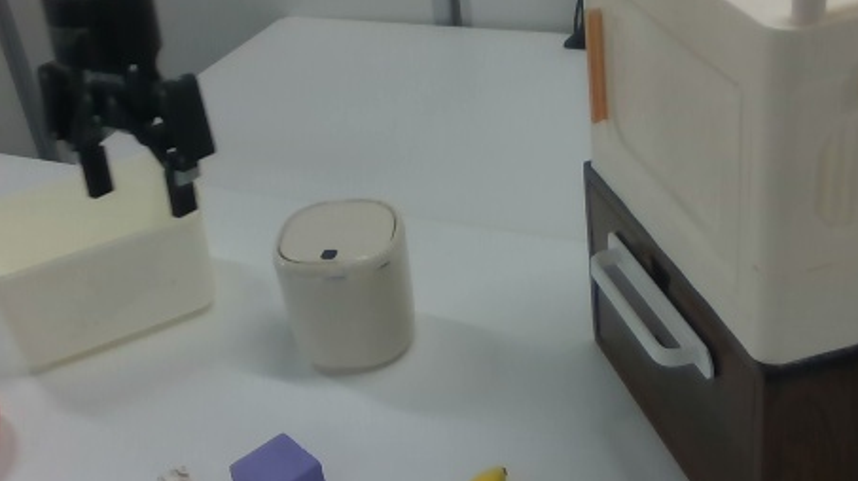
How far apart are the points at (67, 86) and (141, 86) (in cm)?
8.9
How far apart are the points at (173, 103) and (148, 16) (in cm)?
6.6
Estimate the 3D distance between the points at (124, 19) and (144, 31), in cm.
1.9
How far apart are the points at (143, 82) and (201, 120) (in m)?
0.047
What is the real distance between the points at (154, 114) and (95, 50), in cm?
6.5
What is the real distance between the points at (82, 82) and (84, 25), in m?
0.069
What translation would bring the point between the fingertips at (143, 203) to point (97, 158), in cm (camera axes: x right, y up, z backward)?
-3.7, 3.6, -1.1
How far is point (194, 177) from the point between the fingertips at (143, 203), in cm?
6.3
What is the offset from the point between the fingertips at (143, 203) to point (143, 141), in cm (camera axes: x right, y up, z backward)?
1.4, 4.0, 5.8
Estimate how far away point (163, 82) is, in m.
0.784
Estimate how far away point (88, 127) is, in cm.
84.6
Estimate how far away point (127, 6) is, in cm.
77.6
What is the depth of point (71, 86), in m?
0.841
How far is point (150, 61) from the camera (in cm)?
79.9
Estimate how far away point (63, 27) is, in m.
0.775
